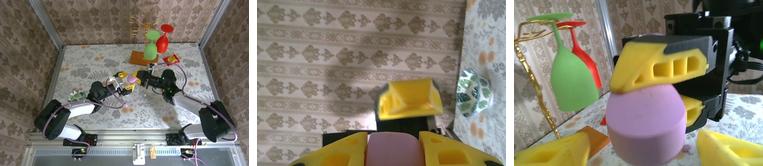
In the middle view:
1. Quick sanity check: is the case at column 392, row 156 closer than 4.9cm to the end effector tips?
Yep.
